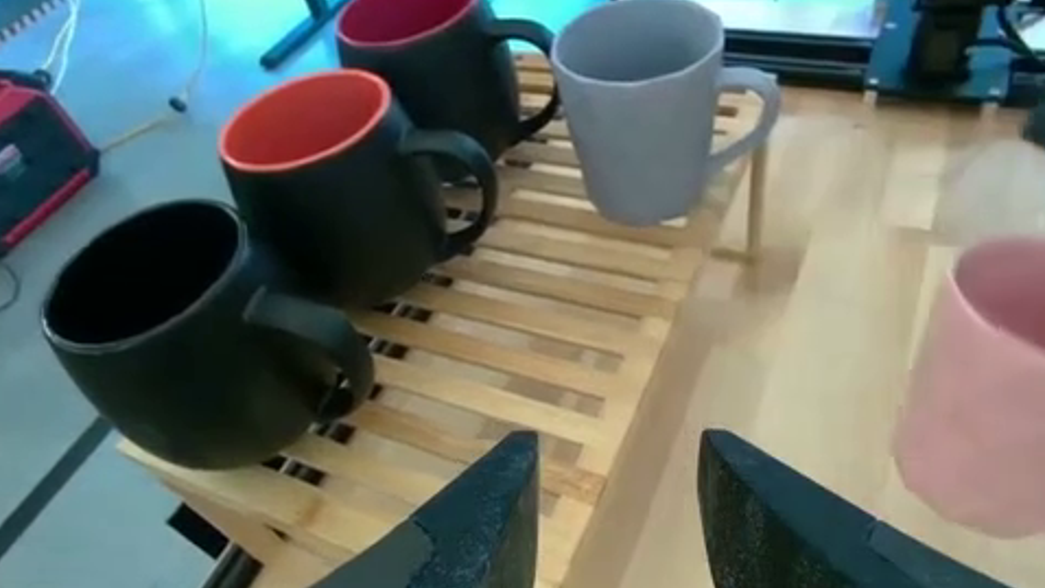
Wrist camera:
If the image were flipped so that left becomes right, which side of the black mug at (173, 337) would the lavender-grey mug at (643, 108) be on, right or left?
Left
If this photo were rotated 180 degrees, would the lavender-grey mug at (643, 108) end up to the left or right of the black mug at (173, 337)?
Left
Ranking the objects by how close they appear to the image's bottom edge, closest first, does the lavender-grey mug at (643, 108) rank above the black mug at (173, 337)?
No
